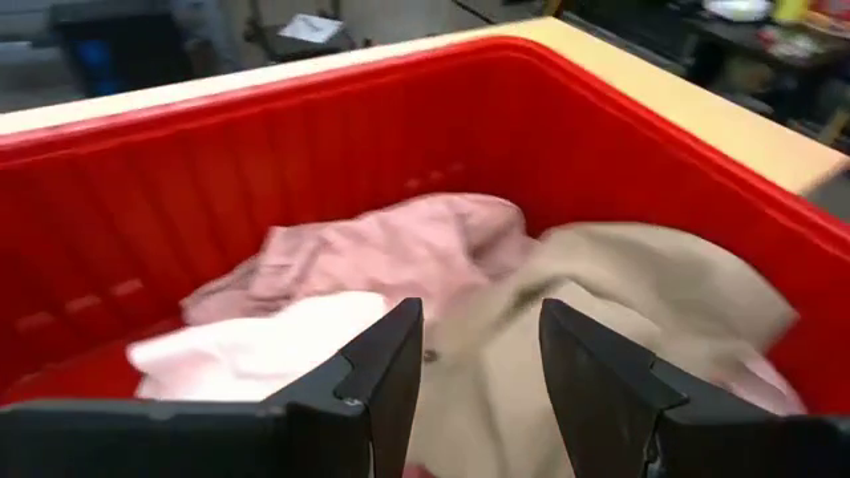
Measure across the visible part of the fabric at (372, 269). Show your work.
Real size ≈ 34.0 cm
Endpoints: (183, 310), (528, 236)
Size in the image = sqrt((528 - 183)^2 + (310 - 236)^2) = 353 px
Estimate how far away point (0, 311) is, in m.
0.30
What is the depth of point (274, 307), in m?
0.37
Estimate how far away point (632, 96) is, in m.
0.86
